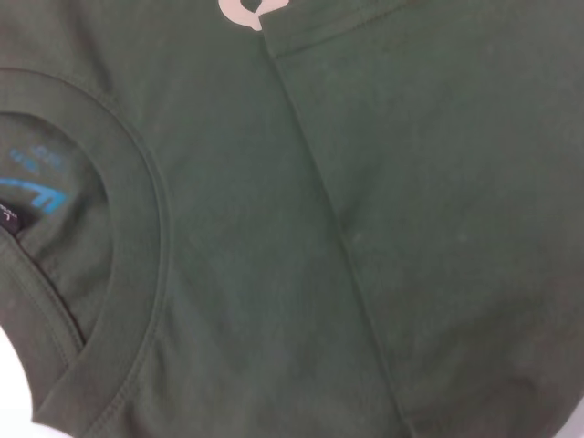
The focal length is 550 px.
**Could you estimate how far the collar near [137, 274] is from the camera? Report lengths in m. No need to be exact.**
0.24

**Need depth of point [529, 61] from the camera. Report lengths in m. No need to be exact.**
0.23

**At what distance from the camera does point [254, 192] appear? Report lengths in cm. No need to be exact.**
24

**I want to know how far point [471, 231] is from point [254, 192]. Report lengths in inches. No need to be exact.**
4

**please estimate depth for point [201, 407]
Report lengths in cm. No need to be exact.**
23

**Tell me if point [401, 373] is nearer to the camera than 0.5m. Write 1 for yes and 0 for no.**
1

